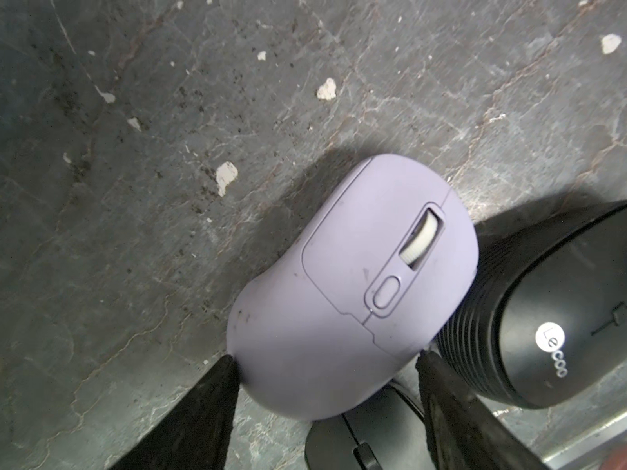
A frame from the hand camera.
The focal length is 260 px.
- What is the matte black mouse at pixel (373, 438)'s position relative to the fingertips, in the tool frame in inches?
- Right 0.7 inches; down 1.2 inches; back 0.2 inches
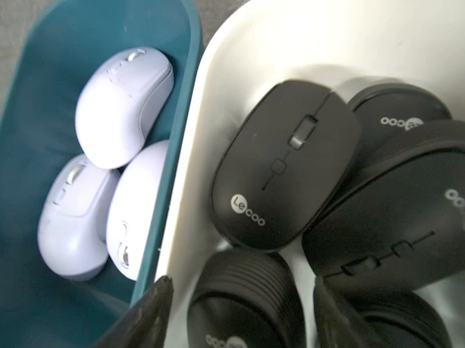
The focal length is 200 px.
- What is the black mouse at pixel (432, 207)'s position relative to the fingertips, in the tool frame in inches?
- Right 2.9 inches; up 1.7 inches; forward 0.0 inches
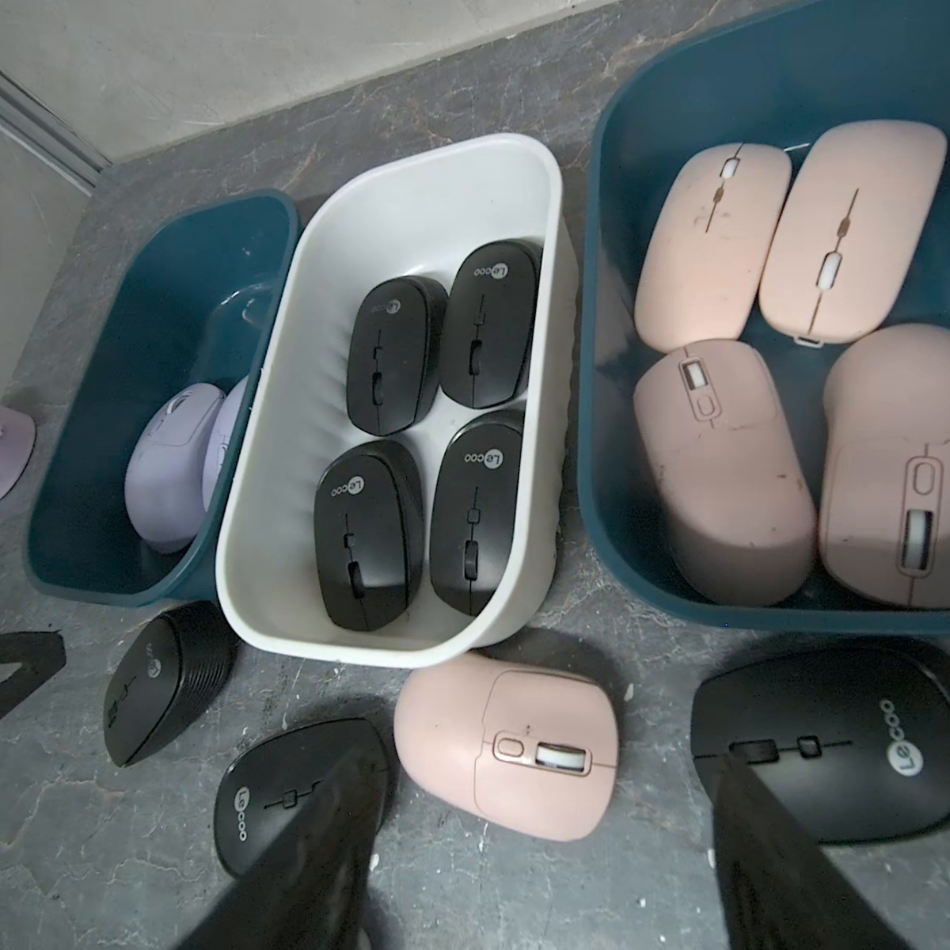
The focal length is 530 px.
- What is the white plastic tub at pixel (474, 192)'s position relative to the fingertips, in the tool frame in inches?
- Left 1.7 inches; up 3.4 inches; forward 10.4 inches
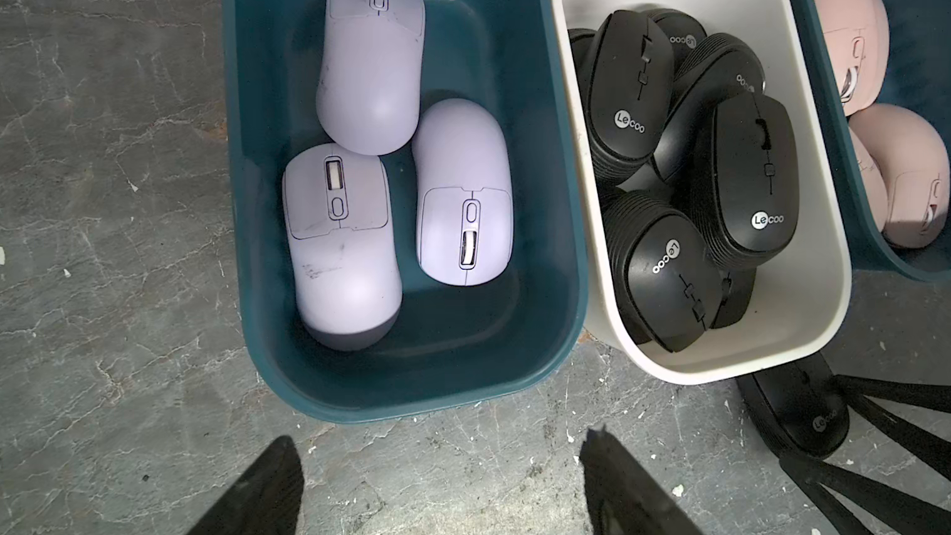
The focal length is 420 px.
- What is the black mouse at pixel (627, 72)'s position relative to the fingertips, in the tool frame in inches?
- Right 4.1 inches; up 2.1 inches; forward 7.5 inches
